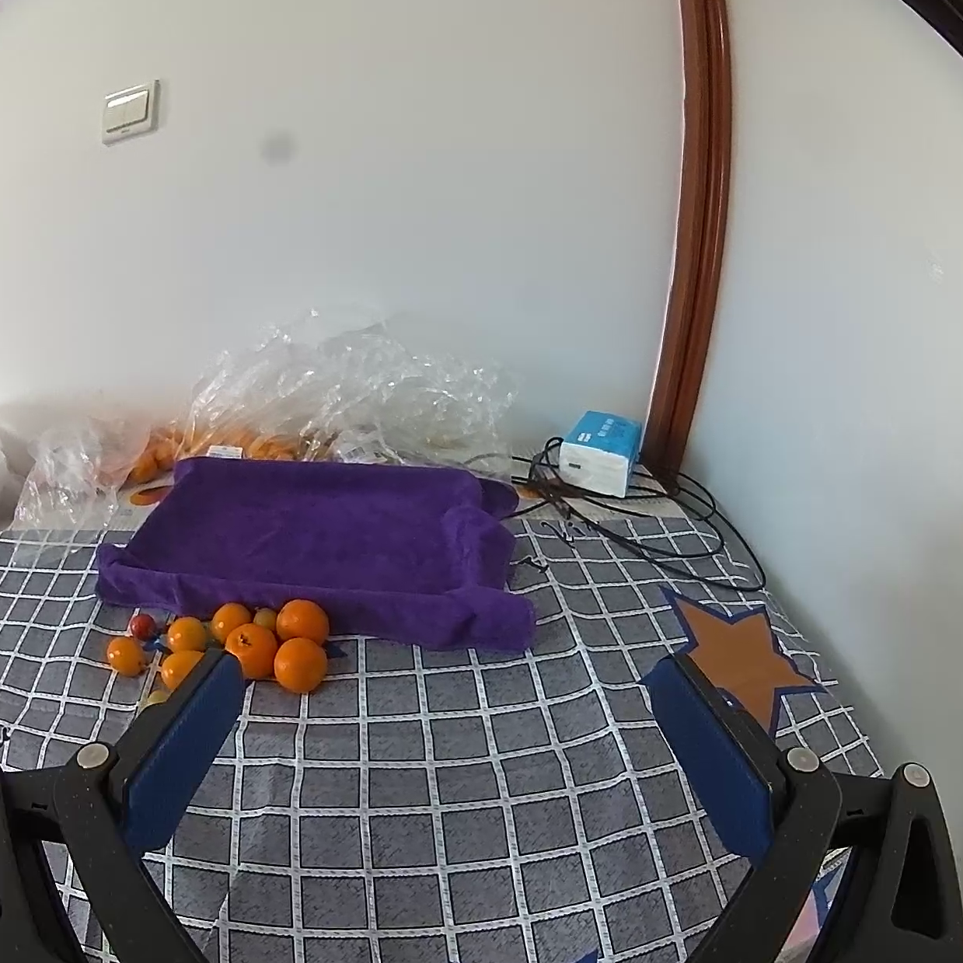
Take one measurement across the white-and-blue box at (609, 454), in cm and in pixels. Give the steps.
True span ≈ 9.3 cm
Opposite edges: (563, 439), (635, 463)
Apparent span = √((635 - 563)² + (463 - 439)²) = 76 px
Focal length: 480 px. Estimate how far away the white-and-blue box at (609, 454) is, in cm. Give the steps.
Depth = focal length · true span / apparent span = 480 · 9.3 / 76 = 58.7 cm
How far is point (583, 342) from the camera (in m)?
0.648
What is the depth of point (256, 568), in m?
0.424
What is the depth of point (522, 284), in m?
0.596
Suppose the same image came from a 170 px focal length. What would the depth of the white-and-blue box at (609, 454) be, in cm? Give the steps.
Depth = focal length · true span / apparent span = 170 · 9.3 / 76 = 20.8 cm
